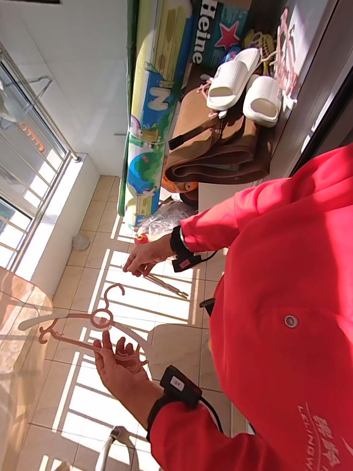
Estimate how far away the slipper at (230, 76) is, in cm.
60.9
